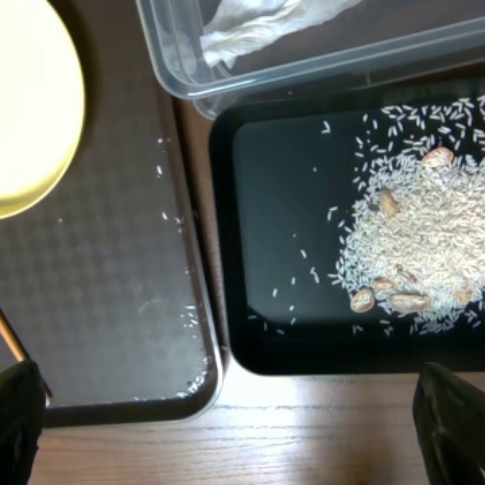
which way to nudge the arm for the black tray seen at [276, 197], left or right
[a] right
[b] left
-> [a] right
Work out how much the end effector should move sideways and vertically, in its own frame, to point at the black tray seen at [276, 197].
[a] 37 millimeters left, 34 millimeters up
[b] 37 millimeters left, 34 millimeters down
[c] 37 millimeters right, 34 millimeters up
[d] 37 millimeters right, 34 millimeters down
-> [d] 37 millimeters right, 34 millimeters down
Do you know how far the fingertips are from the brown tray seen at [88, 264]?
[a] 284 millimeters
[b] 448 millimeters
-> [a] 284 millimeters
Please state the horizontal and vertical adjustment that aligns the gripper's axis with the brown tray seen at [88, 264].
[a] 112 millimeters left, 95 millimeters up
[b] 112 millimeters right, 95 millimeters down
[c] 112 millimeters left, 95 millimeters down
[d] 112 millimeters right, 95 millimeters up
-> [c] 112 millimeters left, 95 millimeters down
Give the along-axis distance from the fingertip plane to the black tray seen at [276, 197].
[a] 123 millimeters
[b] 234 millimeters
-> [b] 234 millimeters
